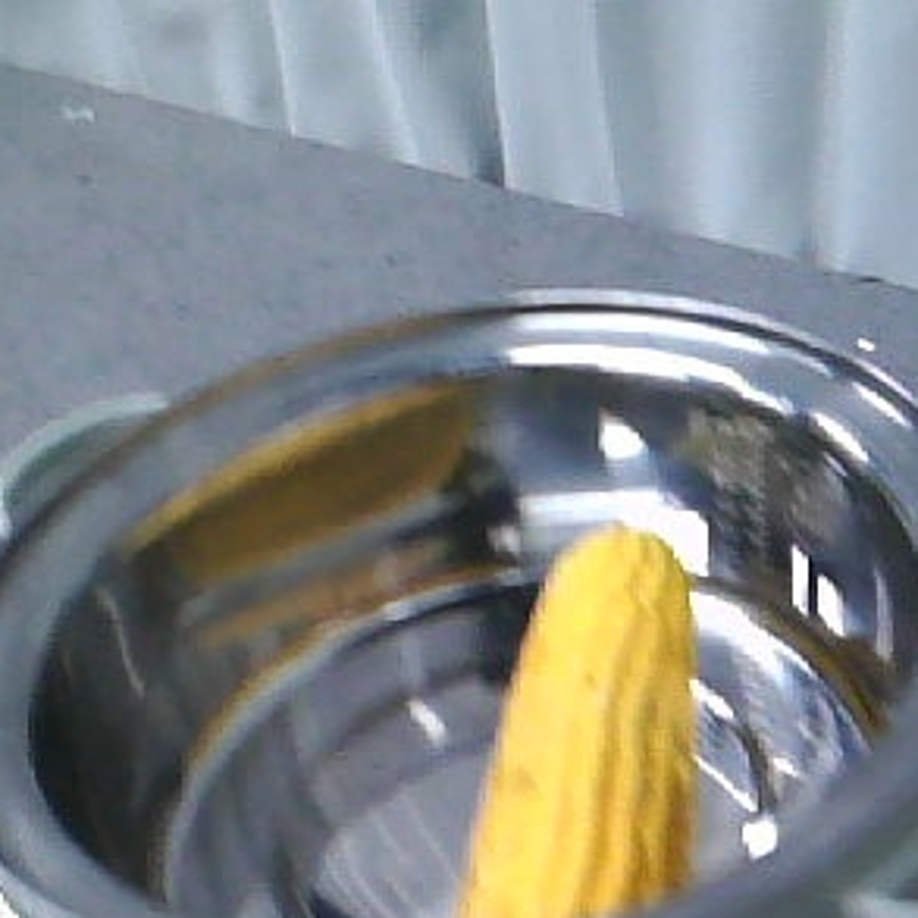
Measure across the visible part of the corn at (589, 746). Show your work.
Real size ≈ 4.9 cm
Endpoints: (499, 729), (693, 766)
Apparent size = √((693 - 499)² + (766 - 729)²) = 197 px
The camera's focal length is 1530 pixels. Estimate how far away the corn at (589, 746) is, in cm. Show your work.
Distance = focal length × real size / apparent size = 1530 × 4.9 / 197 = 38.1 cm
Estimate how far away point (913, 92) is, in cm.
60.6
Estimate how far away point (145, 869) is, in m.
0.39
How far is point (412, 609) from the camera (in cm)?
46.7
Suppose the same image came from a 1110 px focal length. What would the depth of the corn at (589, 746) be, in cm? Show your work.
Distance = focal length × real size / apparent size = 1110 × 4.9 / 197 = 27.6 cm
